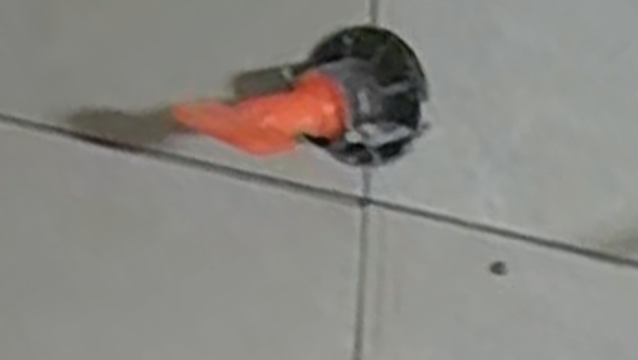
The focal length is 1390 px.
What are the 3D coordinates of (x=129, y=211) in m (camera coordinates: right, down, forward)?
(-0.052, 0.009, 0.382)

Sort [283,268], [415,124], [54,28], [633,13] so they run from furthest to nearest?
[54,28]
[283,268]
[415,124]
[633,13]

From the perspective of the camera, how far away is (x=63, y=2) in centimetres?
38.7

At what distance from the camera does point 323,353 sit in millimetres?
352

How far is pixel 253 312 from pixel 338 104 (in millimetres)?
84

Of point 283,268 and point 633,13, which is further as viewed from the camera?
point 283,268

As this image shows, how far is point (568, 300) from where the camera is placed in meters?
0.301

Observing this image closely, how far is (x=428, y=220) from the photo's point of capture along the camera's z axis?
315 millimetres

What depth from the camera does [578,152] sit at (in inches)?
11.69

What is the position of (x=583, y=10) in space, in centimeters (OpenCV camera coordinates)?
(5.4, -3.5, 29.1)

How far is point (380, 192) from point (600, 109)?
0.189 ft

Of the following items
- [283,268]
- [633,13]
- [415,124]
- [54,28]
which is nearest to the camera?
[633,13]

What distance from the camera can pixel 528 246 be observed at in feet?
0.996

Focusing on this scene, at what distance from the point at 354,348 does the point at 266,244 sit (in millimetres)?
36

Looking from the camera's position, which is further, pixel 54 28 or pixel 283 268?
pixel 54 28

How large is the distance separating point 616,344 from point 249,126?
0.291 ft

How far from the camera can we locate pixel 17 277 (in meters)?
0.423

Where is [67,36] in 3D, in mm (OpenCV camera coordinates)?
(-71, -41, 390)

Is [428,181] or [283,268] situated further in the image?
[283,268]

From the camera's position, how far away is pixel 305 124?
0.297 metres

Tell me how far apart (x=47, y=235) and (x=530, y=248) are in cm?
16.3

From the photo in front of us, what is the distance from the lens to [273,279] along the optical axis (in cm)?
35.8

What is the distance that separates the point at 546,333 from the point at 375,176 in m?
0.053
